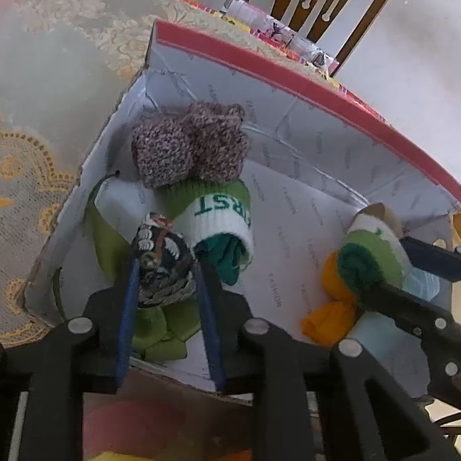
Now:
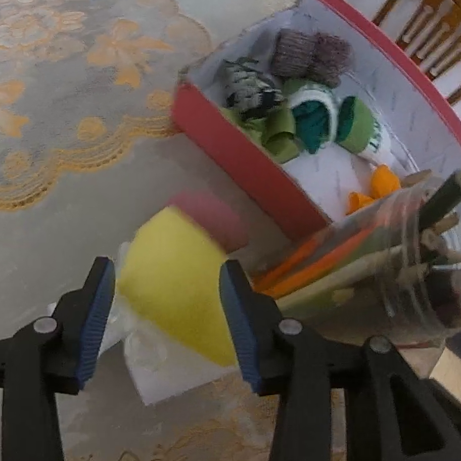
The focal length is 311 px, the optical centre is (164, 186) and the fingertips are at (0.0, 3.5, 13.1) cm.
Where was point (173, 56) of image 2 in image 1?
[14, 215]
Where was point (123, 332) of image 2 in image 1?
out of view
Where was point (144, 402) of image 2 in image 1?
out of view
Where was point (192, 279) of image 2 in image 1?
out of view
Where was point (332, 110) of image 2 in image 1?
[246, 237]
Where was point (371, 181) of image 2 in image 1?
[323, 282]
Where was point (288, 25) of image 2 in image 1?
[145, 94]
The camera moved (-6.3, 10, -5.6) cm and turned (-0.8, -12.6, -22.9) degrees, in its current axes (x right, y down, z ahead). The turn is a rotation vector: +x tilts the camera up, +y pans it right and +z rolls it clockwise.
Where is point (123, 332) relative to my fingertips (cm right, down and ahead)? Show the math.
Same point in image 1: out of view, so can't triangulate
Estimated depth: about 15.4 cm
Right of the camera: about -2.2 cm
Down from the camera: about 7.9 cm
From the fingertips = (right, down, depth) - fingertips = (-2.2, 7.9, 15.4) - (0.0, 3.5, 13.1) = (-2.2, 4.4, 2.3) cm
Between the fingers? no
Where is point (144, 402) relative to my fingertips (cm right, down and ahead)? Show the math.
Same point in image 1: out of view, so can't triangulate
Estimated depth: about 14.1 cm
Right of the camera: about -1.1 cm
Down from the camera: about 11.9 cm
From the fingertips = (right, down, depth) - fingertips = (-1.1, 11.9, 14.1) - (0.0, 3.5, 13.1) = (-1.1, 8.4, 1.0) cm
Between the fingers? no
